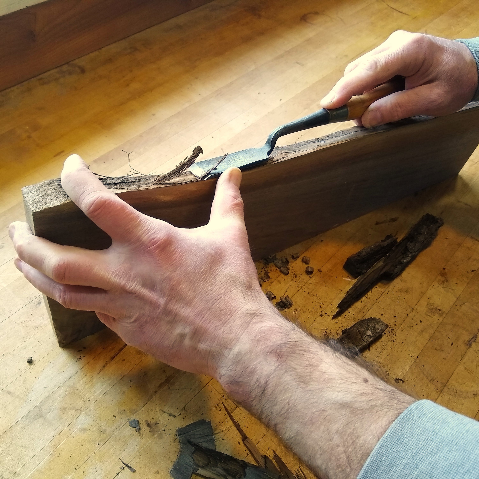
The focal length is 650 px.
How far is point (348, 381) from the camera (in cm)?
40.5
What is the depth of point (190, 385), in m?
0.50
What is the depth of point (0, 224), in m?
0.58
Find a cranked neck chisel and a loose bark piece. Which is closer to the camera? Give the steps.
Cranked neck chisel: at (293, 127), depth ≈ 52.3 cm
Loose bark piece: at (393, 260), depth ≈ 58.5 cm
Compare the depths: 52.3 < 58.5
Closer to the camera: cranked neck chisel
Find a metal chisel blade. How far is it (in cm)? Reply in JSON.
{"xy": [231, 161], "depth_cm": 49.4}
